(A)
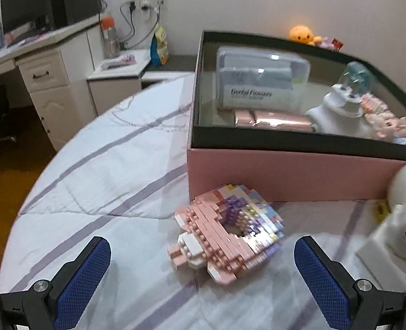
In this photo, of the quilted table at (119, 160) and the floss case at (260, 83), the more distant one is the floss case.
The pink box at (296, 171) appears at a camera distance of 12.7 cm.
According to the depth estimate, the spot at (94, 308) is 9.0 cm from the camera.
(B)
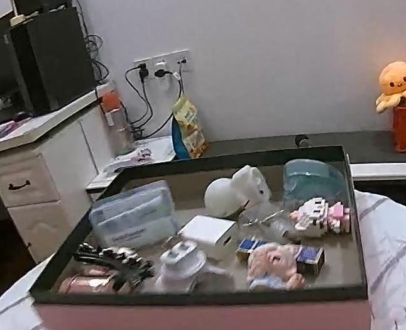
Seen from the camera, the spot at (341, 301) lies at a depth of 22.6 cm.
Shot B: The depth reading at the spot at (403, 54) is 121.7 cm.
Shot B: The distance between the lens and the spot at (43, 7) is 128.0 cm.
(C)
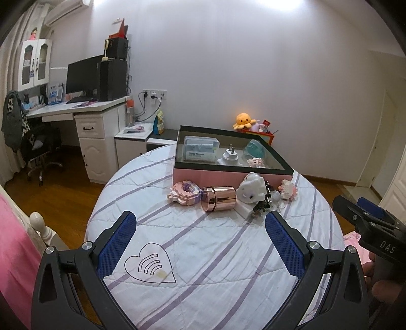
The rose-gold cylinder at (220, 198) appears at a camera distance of 26.0 cm.
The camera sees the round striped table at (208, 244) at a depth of 21.2 cm.
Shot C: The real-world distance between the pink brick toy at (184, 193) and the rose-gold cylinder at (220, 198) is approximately 6.4 cm.
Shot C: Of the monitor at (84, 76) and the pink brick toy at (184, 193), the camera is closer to the pink brick toy.
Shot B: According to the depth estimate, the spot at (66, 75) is 141.8 cm from the camera.
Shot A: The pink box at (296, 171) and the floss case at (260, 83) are 10.7 cm apart.
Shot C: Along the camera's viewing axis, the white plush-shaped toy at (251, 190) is 26.3 cm out.
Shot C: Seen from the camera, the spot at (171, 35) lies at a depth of 104.7 cm.
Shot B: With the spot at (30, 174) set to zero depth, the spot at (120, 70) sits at 34.7 cm.
